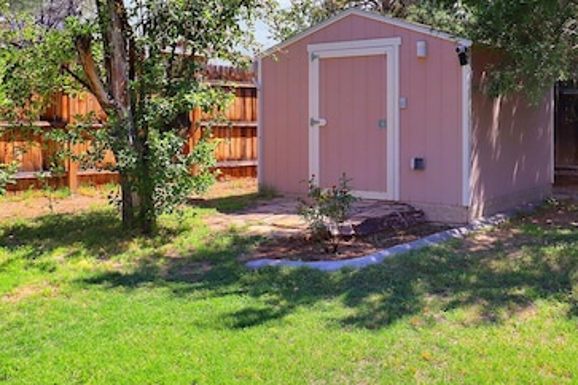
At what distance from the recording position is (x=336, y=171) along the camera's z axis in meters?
8.64

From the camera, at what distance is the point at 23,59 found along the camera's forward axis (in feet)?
22.3

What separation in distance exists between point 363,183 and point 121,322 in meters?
4.46

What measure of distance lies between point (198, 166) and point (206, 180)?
228 millimetres

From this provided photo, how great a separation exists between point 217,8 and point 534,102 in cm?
347

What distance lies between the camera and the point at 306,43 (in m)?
8.81

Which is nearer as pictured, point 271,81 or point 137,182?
point 137,182

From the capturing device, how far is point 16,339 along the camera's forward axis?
427 cm

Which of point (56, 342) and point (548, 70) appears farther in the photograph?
point (548, 70)

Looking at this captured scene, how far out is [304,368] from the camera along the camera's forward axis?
3.62 m

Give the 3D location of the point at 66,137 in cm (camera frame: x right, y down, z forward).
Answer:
(-218, -56, 689)

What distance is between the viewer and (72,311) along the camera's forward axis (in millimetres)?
4767

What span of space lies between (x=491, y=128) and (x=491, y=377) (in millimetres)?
4927

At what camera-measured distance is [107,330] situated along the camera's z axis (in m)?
4.33

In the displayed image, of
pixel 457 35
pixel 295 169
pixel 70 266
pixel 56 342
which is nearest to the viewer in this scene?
pixel 56 342

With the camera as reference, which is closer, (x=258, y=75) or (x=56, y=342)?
(x=56, y=342)

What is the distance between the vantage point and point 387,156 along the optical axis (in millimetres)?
8090

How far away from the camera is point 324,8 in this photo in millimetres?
17587

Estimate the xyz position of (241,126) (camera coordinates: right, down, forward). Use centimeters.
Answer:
(-80, -113, 1154)

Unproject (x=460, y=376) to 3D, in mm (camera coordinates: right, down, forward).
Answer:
(877, 932, 3440)

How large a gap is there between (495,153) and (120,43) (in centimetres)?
444

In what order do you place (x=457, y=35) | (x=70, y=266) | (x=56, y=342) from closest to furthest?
(x=56, y=342) → (x=70, y=266) → (x=457, y=35)

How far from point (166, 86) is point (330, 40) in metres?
2.56
